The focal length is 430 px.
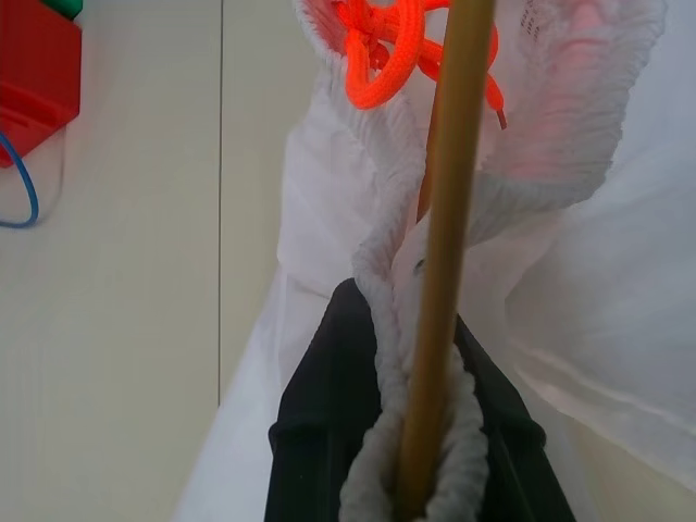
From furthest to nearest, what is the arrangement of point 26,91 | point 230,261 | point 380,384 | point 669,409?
point 26,91, point 230,261, point 669,409, point 380,384

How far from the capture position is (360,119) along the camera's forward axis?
0.327 ft

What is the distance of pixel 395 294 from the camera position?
6.8 cm

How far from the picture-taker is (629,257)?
5.40 inches

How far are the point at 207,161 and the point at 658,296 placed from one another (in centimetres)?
24.9

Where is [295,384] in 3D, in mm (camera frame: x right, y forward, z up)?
(-8, 66, -18)

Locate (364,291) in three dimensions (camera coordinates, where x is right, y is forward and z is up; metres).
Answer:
(0.003, 0.070, -0.005)

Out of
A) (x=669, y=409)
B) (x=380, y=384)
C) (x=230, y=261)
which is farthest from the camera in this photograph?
(x=230, y=261)

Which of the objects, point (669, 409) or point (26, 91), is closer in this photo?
point (669, 409)

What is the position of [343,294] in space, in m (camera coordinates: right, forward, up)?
(-0.001, 0.073, -0.005)

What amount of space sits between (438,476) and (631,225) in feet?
0.383

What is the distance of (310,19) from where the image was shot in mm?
103

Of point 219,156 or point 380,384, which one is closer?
point 380,384

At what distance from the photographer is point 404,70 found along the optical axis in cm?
8.1

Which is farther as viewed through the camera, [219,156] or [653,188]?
[219,156]

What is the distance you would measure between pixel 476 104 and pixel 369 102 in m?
0.030

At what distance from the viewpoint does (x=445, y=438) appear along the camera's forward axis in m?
0.066

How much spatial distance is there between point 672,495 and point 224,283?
0.212m

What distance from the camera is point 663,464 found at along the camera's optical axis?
4.81 inches

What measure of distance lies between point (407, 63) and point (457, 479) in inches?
2.83

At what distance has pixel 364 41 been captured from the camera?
97 mm

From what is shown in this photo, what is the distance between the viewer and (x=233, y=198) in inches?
10.10

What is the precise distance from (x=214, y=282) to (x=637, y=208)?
0.683 ft
